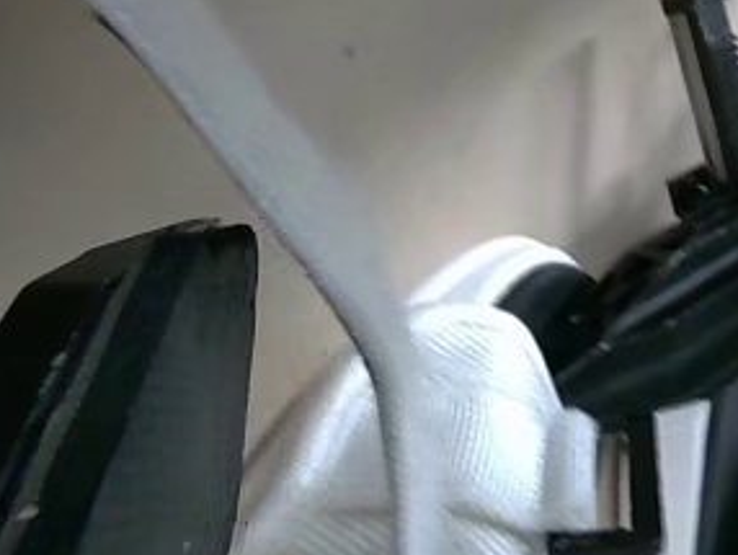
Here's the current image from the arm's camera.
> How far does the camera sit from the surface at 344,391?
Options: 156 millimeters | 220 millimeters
156 millimeters
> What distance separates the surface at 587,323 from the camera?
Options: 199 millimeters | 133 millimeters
199 millimeters
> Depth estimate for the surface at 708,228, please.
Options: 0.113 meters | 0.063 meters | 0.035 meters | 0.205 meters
0.205 meters
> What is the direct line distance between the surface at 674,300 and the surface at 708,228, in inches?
0.8 inches
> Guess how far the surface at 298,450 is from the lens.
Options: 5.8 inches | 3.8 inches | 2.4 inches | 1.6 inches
5.8 inches
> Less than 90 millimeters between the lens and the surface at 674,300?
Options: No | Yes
No
